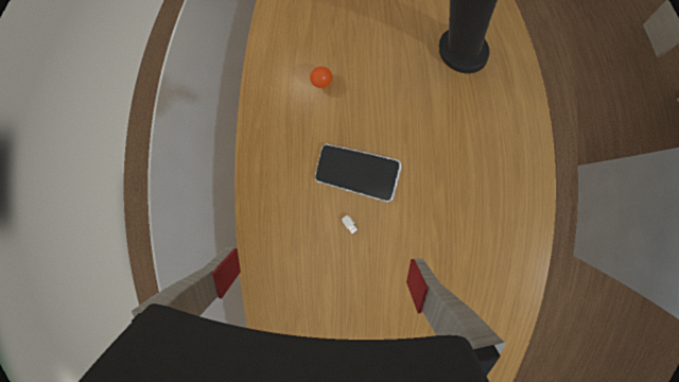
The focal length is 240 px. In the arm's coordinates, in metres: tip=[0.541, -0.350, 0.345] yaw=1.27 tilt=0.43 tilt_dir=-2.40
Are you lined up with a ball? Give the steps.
Ball: pixel (320, 76)
Where the gripper would land: (399, 214)
Error right in the image ~ -0.137 m
Error up in the image ~ 0.234 m
Image right, in the arm's axes = (cos(yaw), sin(yaw)) = (cos(1.27), sin(1.27)) = (0.296, 0.955)
Image up, in the arm's axes = (-sin(yaw), cos(yaw)) = (-0.955, 0.296)
Move = error right * image right + error up * image up = -0.137 * (0.296, 0.955) + 0.234 * (-0.955, 0.296) = (-0.264, -0.062) m
New position = tip + move = (0.541, -0.350) + (-0.264, -0.062) = (0.277, -0.412) m
Distance to move = sqrt((-0.264)**2 + (-0.062)**2) = 0.271 m
Lined up (within 0.02 m)? 0.271 >= 0.02, so no
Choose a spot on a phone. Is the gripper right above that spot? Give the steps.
Phone: pixel (359, 172)
Where the gripper would land: (399, 214)
Error right in the image ~ -0.069 m
Error up in the image ~ 0.065 m
Image right, in the arm's axes = (cos(yaw), sin(yaw)) = (cos(1.27), sin(1.27)) = (0.296, 0.955)
Image up, in the arm's axes = (-sin(yaw), cos(yaw)) = (-0.955, 0.296)
Move = error right * image right + error up * image up = -0.069 * (0.296, 0.955) + 0.065 * (-0.955, 0.296) = (-0.082, -0.047) m
New position = tip + move = (0.541, -0.350) + (-0.082, -0.047) = (0.459, -0.397) m
Distance to move = sqrt((-0.082)**2 + (-0.047)**2) = 0.095 m
Lined up (within 0.02 m)? 0.095 >= 0.02, so no
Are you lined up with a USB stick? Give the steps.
USB stick: pixel (349, 224)
Where the gripper would land: (399, 214)
Error right in the image ~ -0.083 m
Error up in the image ~ -0.024 m
Image right, in the arm's axes = (cos(yaw), sin(yaw)) = (cos(1.27), sin(1.27)) = (0.296, 0.955)
Image up, in the arm's axes = (-sin(yaw), cos(yaw)) = (-0.955, 0.296)
Move = error right * image right + error up * image up = -0.083 * (0.296, 0.955) + (-0.024) * (-0.955, 0.296) = (-0.002, -0.086) m
New position = tip + move = (0.541, -0.350) + (-0.002, -0.086) = (0.539, -0.436) m
Distance to move = sqrt((-0.002)**2 + (-0.086)**2) = 0.086 m
Lined up (within 0.02 m)? 0.086 >= 0.02, so no
